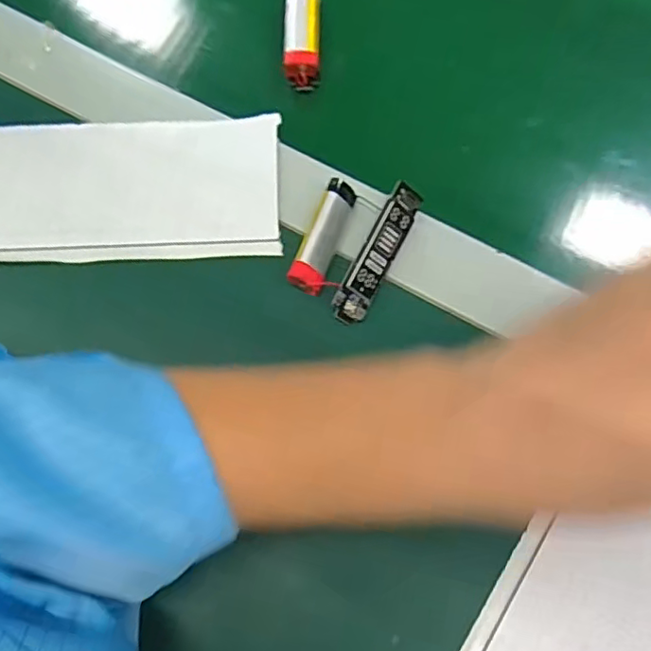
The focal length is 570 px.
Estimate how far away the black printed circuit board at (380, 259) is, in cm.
26.4
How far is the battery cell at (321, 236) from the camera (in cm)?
27.1
